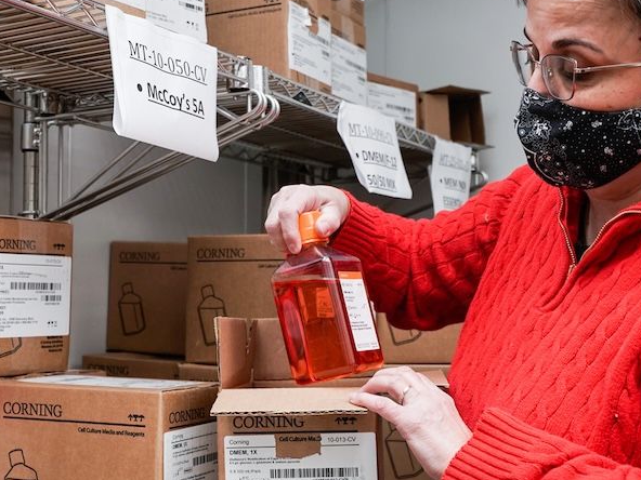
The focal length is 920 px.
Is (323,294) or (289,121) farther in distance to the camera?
(289,121)

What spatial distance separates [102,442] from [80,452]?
0.04 meters

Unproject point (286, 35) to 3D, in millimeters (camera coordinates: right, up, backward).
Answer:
(-59, 354, -1579)

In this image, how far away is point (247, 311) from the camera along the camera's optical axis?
1.51 m

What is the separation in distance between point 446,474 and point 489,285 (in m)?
0.31

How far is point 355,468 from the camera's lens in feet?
3.44

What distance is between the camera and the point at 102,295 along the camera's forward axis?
1.84 meters

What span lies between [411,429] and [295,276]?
262mm

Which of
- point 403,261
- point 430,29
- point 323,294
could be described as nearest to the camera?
point 323,294

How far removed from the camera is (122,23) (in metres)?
1.05

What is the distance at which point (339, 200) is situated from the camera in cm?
121

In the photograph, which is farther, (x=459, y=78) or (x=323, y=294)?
(x=459, y=78)

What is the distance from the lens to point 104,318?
1840 millimetres

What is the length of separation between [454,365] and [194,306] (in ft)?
1.94

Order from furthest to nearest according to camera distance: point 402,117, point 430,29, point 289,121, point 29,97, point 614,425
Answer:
point 430,29 → point 402,117 → point 289,121 → point 29,97 → point 614,425

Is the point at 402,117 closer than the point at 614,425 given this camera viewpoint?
No

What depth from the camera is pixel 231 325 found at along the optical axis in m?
1.12

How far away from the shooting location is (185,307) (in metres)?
1.63

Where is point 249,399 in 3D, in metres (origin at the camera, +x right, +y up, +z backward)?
(-0.08, -0.18, -1.02)

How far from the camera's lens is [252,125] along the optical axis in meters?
1.35

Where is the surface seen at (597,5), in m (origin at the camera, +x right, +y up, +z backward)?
(0.28, 0.23, -0.92)

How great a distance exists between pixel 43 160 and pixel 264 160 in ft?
2.88

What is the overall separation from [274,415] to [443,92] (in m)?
1.42
